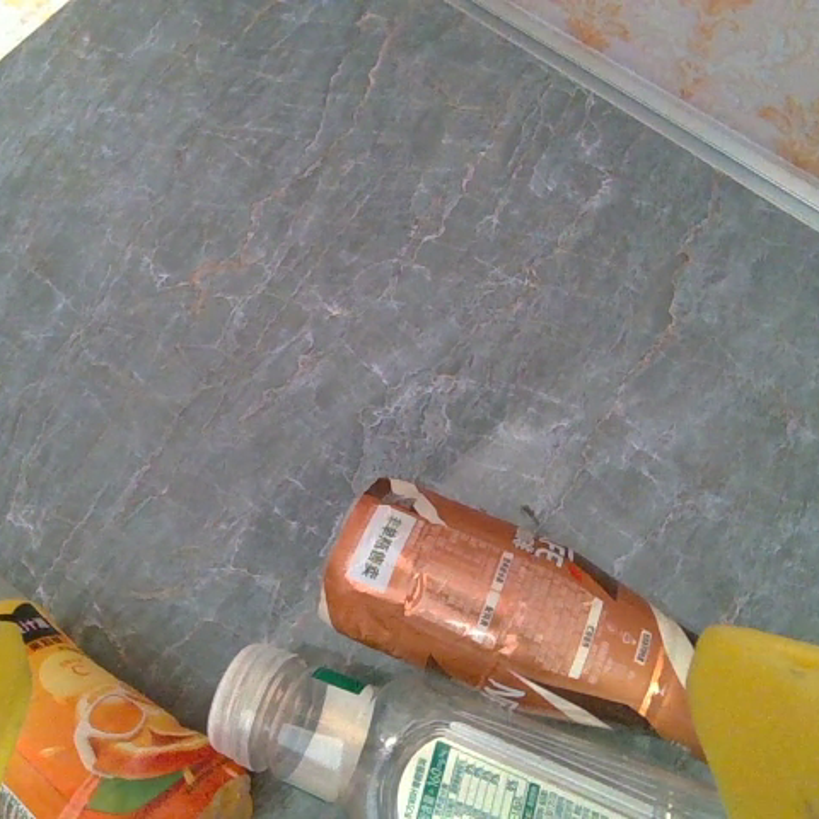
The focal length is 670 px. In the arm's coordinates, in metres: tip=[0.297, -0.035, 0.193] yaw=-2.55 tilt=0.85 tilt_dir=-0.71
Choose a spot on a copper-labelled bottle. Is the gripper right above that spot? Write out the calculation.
Copper-labelled bottle: at (521, 615)
Where the gripper would land: (475, 651)
Error right in the image: about 0.014 m
Error up in the image: about 0.011 m
Image right, in the arm's axes = (cos(yaw), sin(yaw)) = (cos(-2.55), sin(-2.55)) = (-0.830, -0.558)
Image up, in the arm's axes = (-sin(yaw), cos(yaw)) = (0.558, -0.830)
Move = error right * image right + error up * image up = 0.014 * (-0.830, -0.558) + 0.011 * (0.558, -0.830) = (-0.005, -0.017) m
Goal = tip + move = (0.297, -0.035) + (-0.005, -0.017) = (0.292, -0.052) m
Distance to move = sqrt((-0.005)^2 + (-0.017)^2) = 0.018 m
Lined up (within 0.02 m)? 0.018 < 0.02, so yes
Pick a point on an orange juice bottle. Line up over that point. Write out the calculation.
Orange juice bottle: at (77, 726)
Where the gripper would land: (475, 651)
Error right in the image: about -0.139 m
Error up in the image: about -0.024 m
Image right, in the arm's axes = (cos(yaw), sin(yaw)) = (cos(-2.55), sin(-2.55)) = (-0.830, -0.558)
Image up, in the arm's axes = (-sin(yaw), cos(yaw)) = (0.558, -0.830)
Move = error right * image right + error up * image up = -0.139 * (-0.830, -0.558) + (-0.024) * (0.558, -0.830) = (0.102, 0.097) m
Goal = tip + move = (0.297, -0.035) + (0.102, 0.097) = (0.399, 0.062) m
Distance to move = sqrt(0.102^2 + 0.097^2) = 0.141 m
Lined up to begin with (within 0.02 m)? 0.141 >= 0.02, so no
